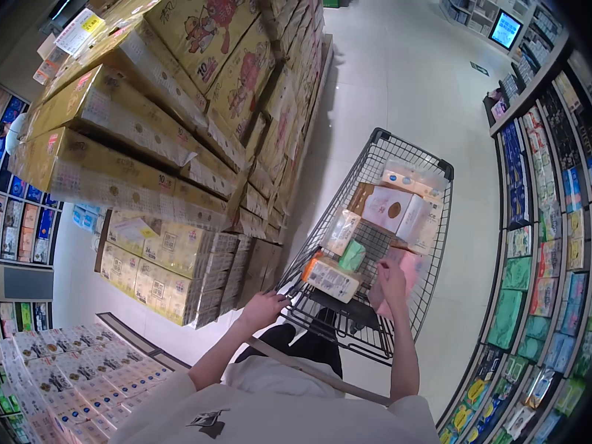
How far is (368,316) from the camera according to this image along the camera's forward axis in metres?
0.75

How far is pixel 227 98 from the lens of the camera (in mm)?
522

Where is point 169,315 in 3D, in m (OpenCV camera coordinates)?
(-0.365, 0.273, 0.549)

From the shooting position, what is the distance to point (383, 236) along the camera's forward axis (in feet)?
3.27

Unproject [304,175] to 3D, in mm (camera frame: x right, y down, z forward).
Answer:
(64, -332, 1624)

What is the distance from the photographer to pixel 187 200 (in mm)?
443

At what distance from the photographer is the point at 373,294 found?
0.92 metres

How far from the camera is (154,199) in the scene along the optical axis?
336 mm

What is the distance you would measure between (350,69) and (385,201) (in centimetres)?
160.2

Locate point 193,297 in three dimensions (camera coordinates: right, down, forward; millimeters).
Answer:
(-300, 224, 597)

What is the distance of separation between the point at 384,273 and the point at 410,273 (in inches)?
8.90

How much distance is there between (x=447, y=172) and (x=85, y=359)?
2.23m

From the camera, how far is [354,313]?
721mm

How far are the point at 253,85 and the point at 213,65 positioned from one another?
0.24 meters

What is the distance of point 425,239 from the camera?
700mm

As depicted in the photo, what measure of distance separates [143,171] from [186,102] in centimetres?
15.3

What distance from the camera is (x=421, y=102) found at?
156.8 centimetres
